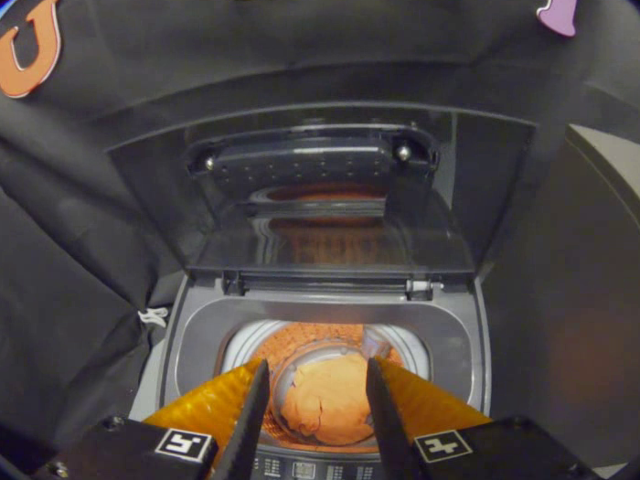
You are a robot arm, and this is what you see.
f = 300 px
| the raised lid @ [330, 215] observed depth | 263 millimeters |
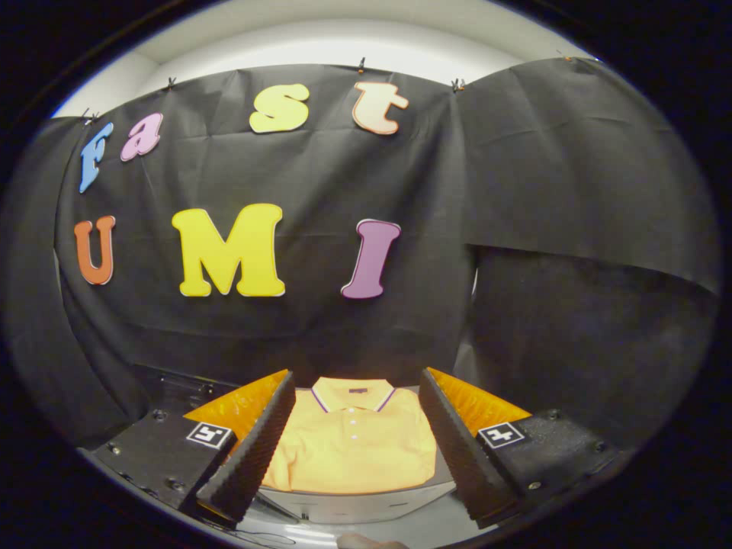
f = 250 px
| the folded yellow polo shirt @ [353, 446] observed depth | 287 millimeters |
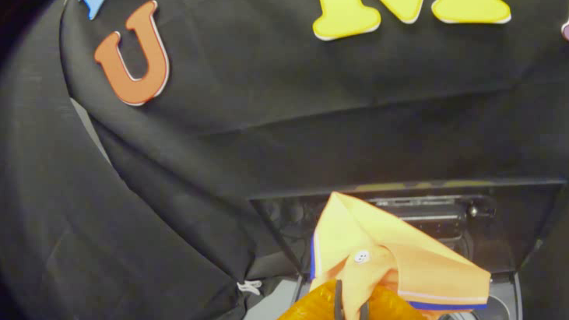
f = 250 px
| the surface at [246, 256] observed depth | 1046 millimeters |
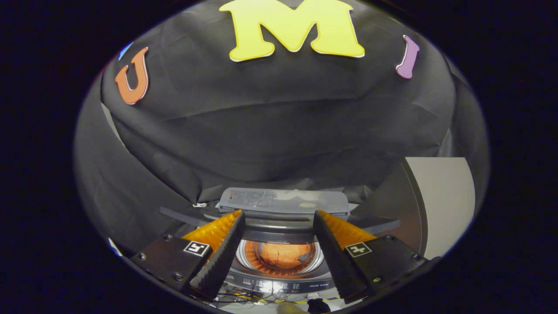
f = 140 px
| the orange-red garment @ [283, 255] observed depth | 563 millimeters |
